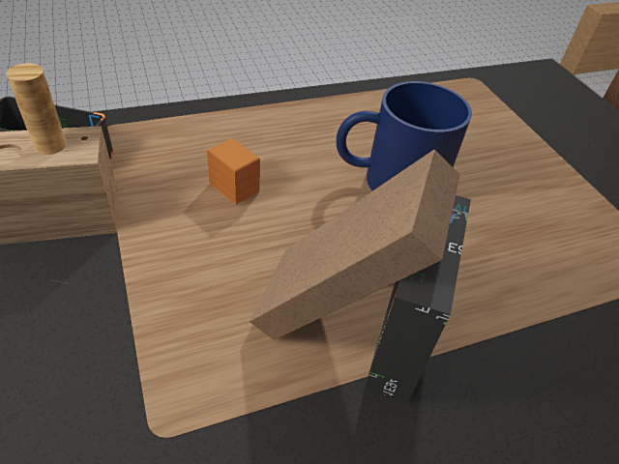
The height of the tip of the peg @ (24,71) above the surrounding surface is 6 cm.
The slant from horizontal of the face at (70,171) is 90 deg.
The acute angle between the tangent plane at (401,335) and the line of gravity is 0 deg.
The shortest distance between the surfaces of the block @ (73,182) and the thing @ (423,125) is 20 cm.
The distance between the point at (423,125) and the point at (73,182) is 33 cm.
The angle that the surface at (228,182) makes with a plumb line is 0 deg.
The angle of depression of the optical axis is 46 deg.
